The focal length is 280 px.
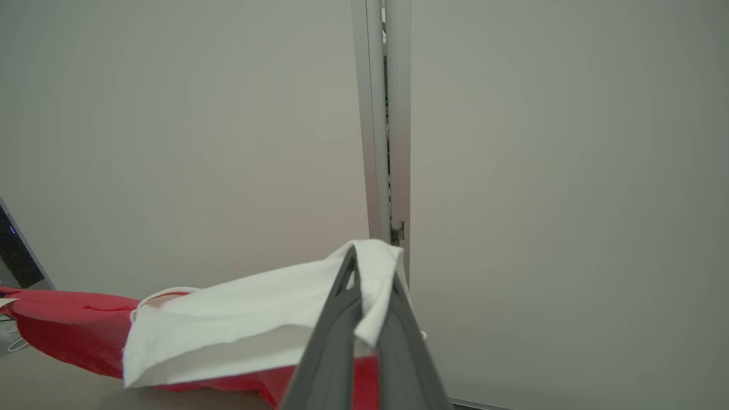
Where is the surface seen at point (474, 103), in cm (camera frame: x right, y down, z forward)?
(14.4, -16.4, 36.5)

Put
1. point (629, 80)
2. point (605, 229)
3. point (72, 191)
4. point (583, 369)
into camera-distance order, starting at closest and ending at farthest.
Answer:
1. point (629, 80)
2. point (605, 229)
3. point (583, 369)
4. point (72, 191)

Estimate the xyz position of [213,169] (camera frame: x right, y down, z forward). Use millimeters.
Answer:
(-272, -106, 504)

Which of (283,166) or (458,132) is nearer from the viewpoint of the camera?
(458,132)

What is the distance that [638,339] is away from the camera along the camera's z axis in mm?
411

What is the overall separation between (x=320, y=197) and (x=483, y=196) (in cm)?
25.5

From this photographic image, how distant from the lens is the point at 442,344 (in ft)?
1.73

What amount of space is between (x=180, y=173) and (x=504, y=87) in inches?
22.05

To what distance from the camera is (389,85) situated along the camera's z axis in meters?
0.38

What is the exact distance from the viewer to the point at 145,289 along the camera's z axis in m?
0.69

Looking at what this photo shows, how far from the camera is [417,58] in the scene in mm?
364

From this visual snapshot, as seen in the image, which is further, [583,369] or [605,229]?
[583,369]

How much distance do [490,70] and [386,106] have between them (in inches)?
5.48

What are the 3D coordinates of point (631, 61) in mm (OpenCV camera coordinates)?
(301, -188, 299)

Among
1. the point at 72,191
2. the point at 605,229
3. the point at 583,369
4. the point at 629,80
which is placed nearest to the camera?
the point at 629,80

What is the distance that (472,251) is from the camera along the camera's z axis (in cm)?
44.1

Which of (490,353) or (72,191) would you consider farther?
(72,191)

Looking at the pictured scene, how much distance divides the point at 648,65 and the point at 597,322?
1.157ft

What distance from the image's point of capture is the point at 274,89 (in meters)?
0.42

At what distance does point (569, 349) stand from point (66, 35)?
103.3cm

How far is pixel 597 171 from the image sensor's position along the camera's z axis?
34.9 centimetres

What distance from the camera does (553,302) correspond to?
1.417 feet

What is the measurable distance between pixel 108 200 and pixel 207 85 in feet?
1.29
